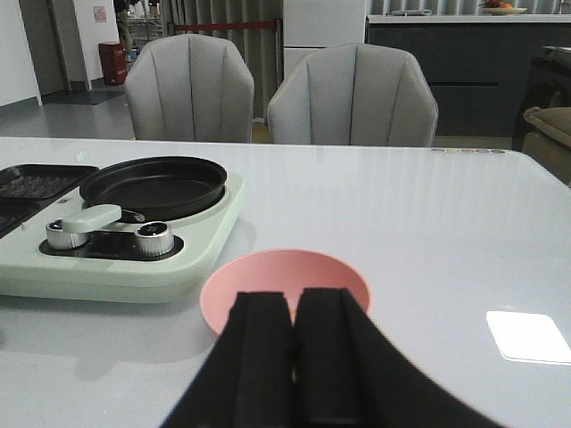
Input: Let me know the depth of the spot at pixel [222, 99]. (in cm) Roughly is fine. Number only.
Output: 176
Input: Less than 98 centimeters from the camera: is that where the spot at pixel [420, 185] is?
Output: yes
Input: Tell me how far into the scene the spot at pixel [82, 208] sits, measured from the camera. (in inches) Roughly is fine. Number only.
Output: 19
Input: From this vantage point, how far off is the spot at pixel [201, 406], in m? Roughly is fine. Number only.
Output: 0.07
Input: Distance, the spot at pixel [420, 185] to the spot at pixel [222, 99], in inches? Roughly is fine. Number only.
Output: 48
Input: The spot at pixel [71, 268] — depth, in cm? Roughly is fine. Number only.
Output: 38
